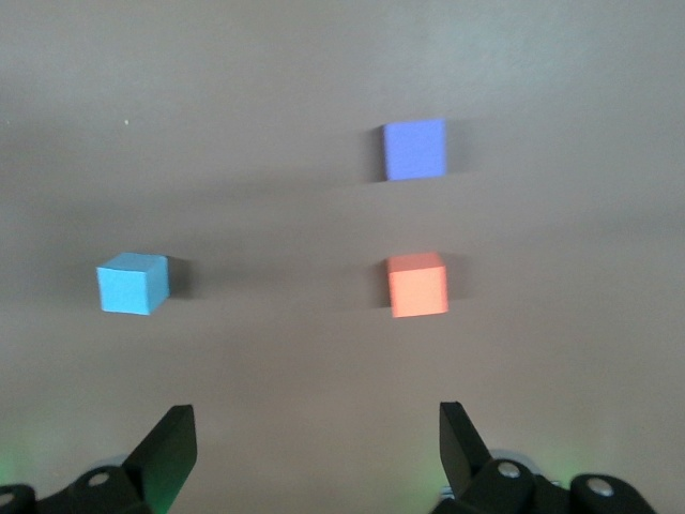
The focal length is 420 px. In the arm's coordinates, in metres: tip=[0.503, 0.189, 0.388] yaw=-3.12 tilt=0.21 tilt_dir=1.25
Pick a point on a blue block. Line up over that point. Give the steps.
Blue block: at (134, 284)
Where the gripper would land: (355, 211)
Gap right in the picture ≈ -0.269 m
Gap up in the picture ≈ -0.076 m
Picture right, in the arm's axes = (cos(yaw), sin(yaw)) = (cos(-3.12), sin(-3.12)) = (-1.000, -0.022)
Picture up, in the arm's axes = (-sin(yaw), cos(yaw)) = (0.022, -1.000)
Move = gap right × picture right + gap up × picture up = -0.269 × (-1.000, -0.022) + (-0.076) × (0.022, -1.000) = (0.267, 0.082) m
New position = tip + move = (0.503, 0.189) + (0.267, 0.082) = (0.770, 0.271) m
Length of the move = √(0.267² + 0.082²) = 0.279 m
Lined up before the move (within 0.02 m)? 0.279 ≥ 0.02, so no
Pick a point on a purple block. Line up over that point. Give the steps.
Purple block: at (414, 149)
Where the gripper would land: (355, 211)
Gap right in the picture ≈ 0.067 m
Gap up in the picture ≈ 0.080 m
Picture right, in the arm's axes = (cos(yaw), sin(yaw)) = (cos(-3.12), sin(-3.12)) = (-1.000, -0.022)
Picture up, in the arm's axes = (-sin(yaw), cos(yaw)) = (0.022, -1.000)
Move = gap right × picture right + gap up × picture up = 0.067 × (-1.000, -0.022) + 0.080 × (0.022, -1.000) = (-0.065, -0.081) m
New position = tip + move = (0.503, 0.189) + (-0.065, -0.081) = (0.438, 0.108) m
Length of the move = √((-0.065)² + (-0.081)²) = 0.104 m
Lined up before the move (within 0.02 m)? 0.104 ≥ 0.02, so no
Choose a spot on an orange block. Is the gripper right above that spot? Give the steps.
Orange block: at (416, 284)
Where the gripper would land: (355, 211)
Gap right in the picture ≈ 0.075 m
Gap up in the picture ≈ -0.078 m
Picture right, in the arm's axes = (cos(yaw), sin(yaw)) = (cos(-3.12), sin(-3.12)) = (-1.000, -0.022)
Picture up, in the arm's axes = (-sin(yaw), cos(yaw)) = (0.022, -1.000)
Move = gap right × picture right + gap up × picture up = 0.075 × (-1.000, -0.022) + (-0.078) × (0.022, -1.000) = (-0.077, 0.076) m
New position = tip + move = (0.503, 0.189) + (-0.077, 0.076) = (0.426, 0.265) m
Length of the move = √((-0.077)² + 0.076²) = 0.108 m
Lined up (within 0.02 m)? 0.108 ≥ 0.02, so no
